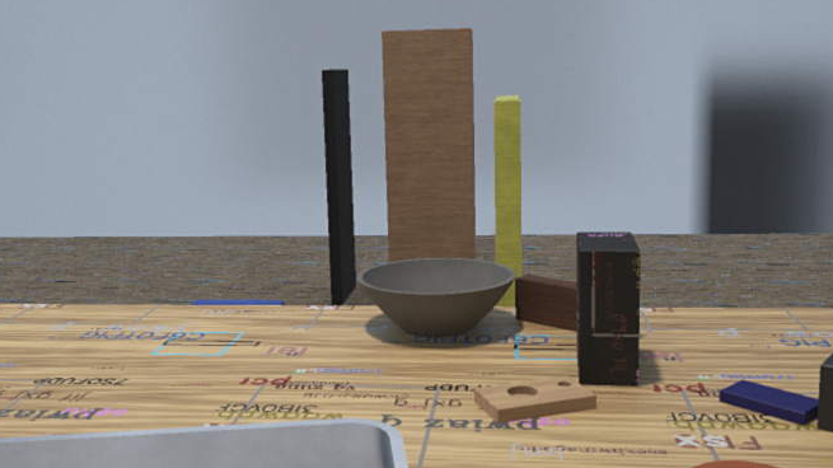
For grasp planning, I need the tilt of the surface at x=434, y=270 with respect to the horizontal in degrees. 58°
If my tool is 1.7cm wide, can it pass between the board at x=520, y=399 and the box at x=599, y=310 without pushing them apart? no
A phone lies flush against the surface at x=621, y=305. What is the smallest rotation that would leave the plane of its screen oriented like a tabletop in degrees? 90°
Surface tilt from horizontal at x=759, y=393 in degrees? 1°
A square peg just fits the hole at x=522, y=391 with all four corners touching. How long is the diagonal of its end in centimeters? 2.0cm
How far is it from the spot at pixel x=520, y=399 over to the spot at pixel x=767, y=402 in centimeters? 14.8cm
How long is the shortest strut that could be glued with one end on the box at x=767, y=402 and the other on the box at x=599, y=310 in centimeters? 5.2cm
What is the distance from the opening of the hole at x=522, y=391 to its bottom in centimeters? 0.5cm
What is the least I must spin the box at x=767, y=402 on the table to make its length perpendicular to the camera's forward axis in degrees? 48°
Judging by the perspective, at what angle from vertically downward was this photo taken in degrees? 79°
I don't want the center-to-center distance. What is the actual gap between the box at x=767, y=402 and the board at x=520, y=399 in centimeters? 7.9cm
